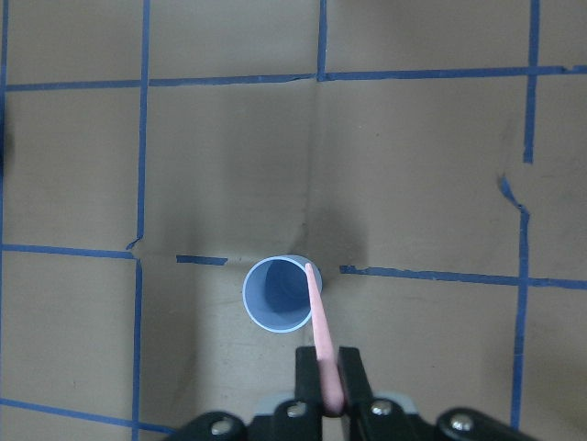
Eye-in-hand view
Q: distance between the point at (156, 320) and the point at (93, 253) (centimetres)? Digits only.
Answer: 13.5
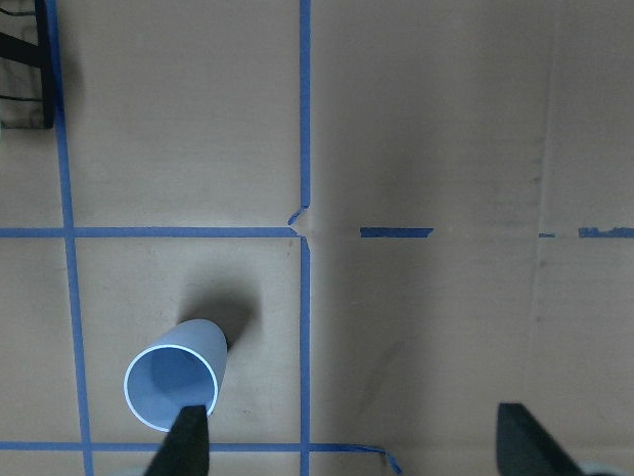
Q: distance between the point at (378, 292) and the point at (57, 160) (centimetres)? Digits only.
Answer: 34.8
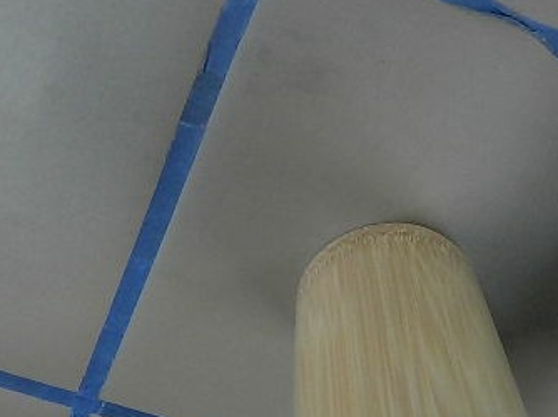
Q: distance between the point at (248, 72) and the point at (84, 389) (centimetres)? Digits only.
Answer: 17.4
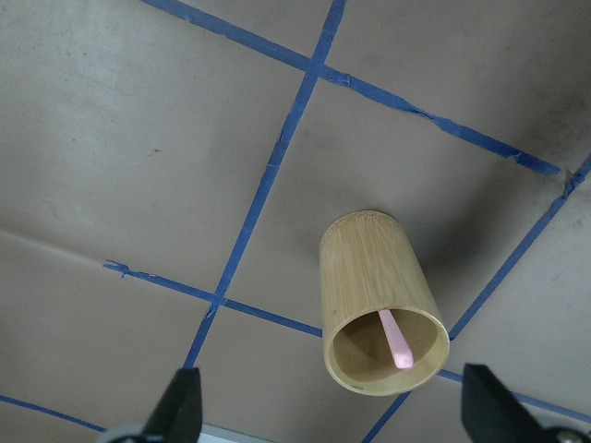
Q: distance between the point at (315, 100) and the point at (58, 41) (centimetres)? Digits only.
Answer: 19.3
